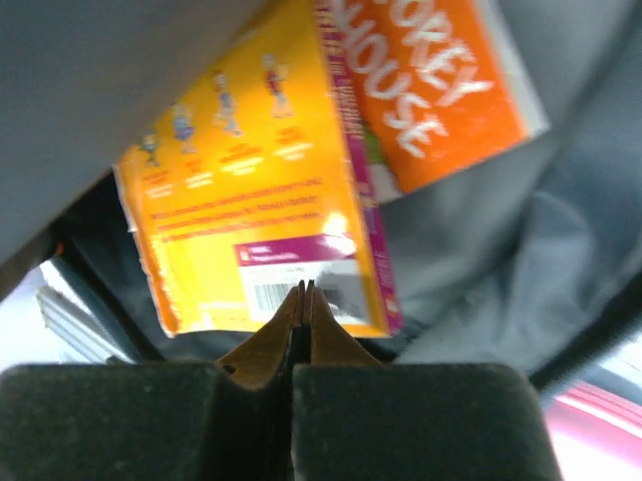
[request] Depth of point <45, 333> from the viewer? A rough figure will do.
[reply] 633 millimetres.
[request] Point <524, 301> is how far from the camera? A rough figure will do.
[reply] 153 millimetres.
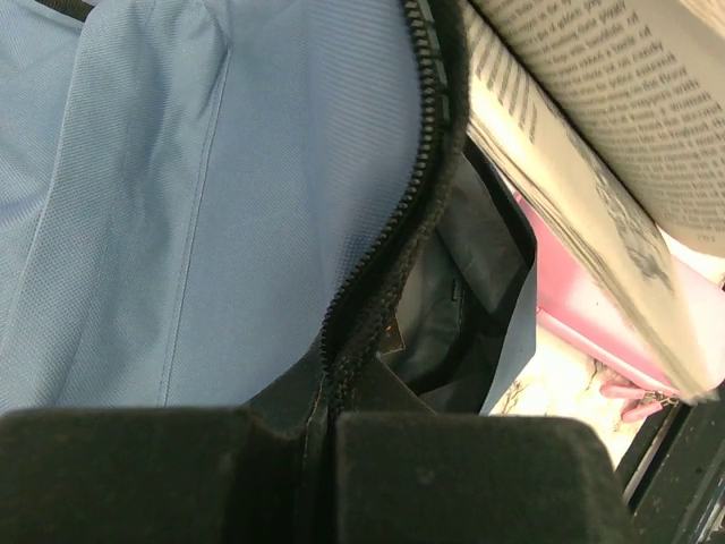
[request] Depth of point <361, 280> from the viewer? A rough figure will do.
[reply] 88 millimetres.
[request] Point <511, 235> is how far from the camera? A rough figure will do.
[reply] 281 millimetres.
